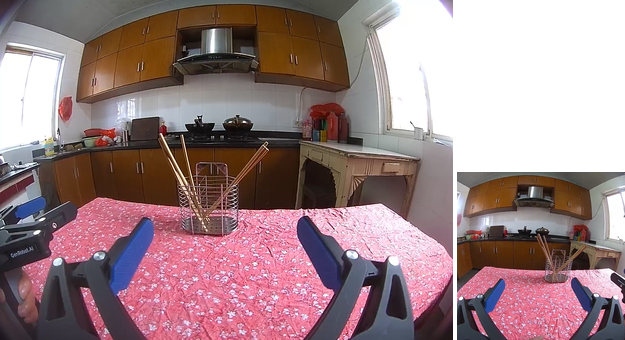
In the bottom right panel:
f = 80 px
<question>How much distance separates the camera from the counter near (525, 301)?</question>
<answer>27 cm</answer>
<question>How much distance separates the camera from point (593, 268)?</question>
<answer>88 cm</answer>
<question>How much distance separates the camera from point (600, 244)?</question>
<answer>148 cm</answer>
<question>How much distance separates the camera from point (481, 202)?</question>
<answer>120 cm</answer>
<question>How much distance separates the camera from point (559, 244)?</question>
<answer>156 cm</answer>
